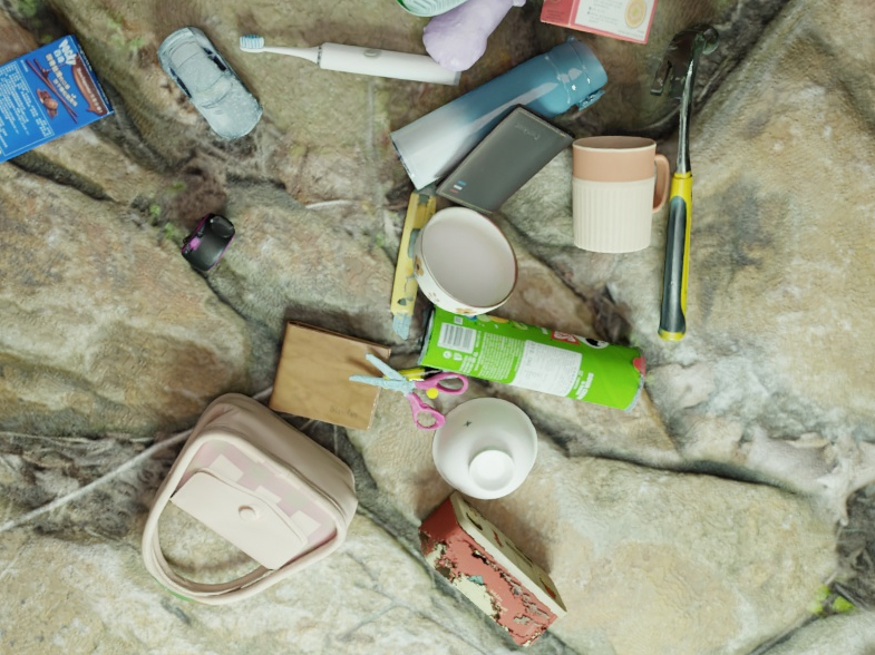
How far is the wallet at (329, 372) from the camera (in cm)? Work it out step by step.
Edges: (278, 365), (379, 391)
Real span: about 11.2 cm
Span in the image = sqrt((379 - 278)^2 + (391 - 365)^2) = 104 px
Focal length: about 1020 px
Depth = focal length * real span / span in the image = 1020 * 11.2 / 104 = 109.8 cm
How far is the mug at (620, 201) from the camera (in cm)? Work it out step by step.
Edges: (619, 135), (619, 253)
Real span: about 12.1 cm
Span in the image = 253 - 135 = 118 px
Depth = focal length * real span / span in the image = 1020 * 12.1 / 118 = 104.6 cm
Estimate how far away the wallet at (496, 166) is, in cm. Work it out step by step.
Edges: (462, 205), (547, 120)
Real span: about 11.9 cm
Span in the image = sqrt((547 - 462)^2 + (205 - 120)^2) = 120 px
Depth = focal length * real span / span in the image = 1020 * 11.9 / 120 = 101.2 cm
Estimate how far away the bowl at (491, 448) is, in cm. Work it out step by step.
Edges: (431, 448), (537, 448)
Real span: about 11.5 cm
Span in the image = 537 - 431 = 106 px
Depth = focal length * real span / span in the image = 1020 * 11.5 / 106 = 110.7 cm
